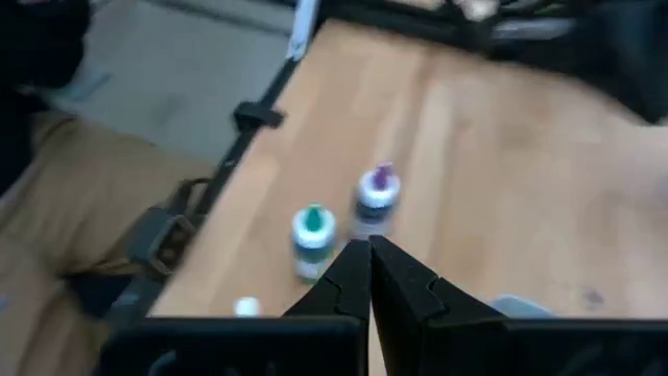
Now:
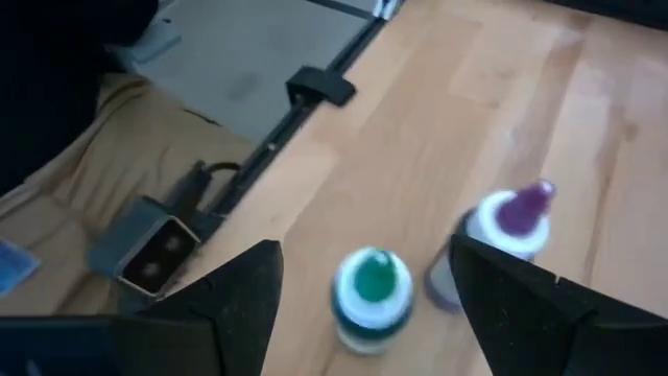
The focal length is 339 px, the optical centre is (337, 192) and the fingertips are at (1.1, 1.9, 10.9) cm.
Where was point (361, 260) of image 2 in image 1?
[305, 209]
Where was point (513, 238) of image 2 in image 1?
[378, 192]
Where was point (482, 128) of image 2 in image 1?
[373, 136]
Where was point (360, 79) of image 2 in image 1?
[287, 106]
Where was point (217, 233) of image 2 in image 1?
[202, 227]
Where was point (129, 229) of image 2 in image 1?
[151, 228]
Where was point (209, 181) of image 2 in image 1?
[190, 192]
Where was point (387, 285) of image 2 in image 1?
[320, 219]
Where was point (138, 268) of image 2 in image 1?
[160, 254]
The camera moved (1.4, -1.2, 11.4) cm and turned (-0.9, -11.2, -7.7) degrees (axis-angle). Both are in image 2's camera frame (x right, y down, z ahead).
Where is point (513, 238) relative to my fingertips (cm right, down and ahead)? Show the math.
In image 1: (378, 192)
Lens distortion: small
Corrected for the turn = (378, 192) rotated by (0.9, 11.2, 7.7) degrees = (448, 197)
Disparity in x = 448 - 513 = -65 px
Pixels from centre = 448 - 337 = 111 px
Depth = (focal length * move right - pixels from centre * move ahead) / disparity = (339 * 1.4 - 111 * 11.4) / (-65) = (474.6 - 1265.4) / (-65) = -790.8 / (-65) = 12.2 cm
Right of the camera = (x - centre x) * depth / focal length = (513 - 337) * 12.2 / 339 = 6.3 cm
Down from the camera = (y - centre y) * depth / focal length = (238 - 192) * 12.2 / 339 = 1.7 cm
From the fingertips = (right, down, depth) - fingertips = (6.3, 1.7, 12.2) - (1.1, 1.9, 10.9) = (5.2, -0.2, 1.3) cm
Between the fingers? no
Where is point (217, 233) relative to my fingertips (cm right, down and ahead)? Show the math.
In image 1: (202, 227)
Lens distortion: small
Corrected for the turn = (202, 227) rotated by (0.9, 11.2, 7.7) degrees = (271, 207)
Disparity in x = 271 - 217 = 54 px
Pixels from centre = 271 - 337 = -66 px
Depth = (focal length * move right - pixels from centre * move ahead) / disparity = (339 * 1.4 - (-66) * 11.4) / 54 = (474.6 - (-752.4)) / 54 = 1227 / 54 = 22.7 cm
Right of the camera = (x - centre x) * depth / focal length = (217 - 337) * 22.7 / 339 = -8.0 cm
Down from the camera = (y - centre y) * depth / focal length = (233 - 192) * 22.7 / 339 = 2.7 cm
From the fingertips = (right, down, depth) - fingertips = (-8.0, 2.7, 22.7) - (1.1, 1.9, 10.9) = (-9.1, 0.8, 11.8) cm
Between the fingers? no
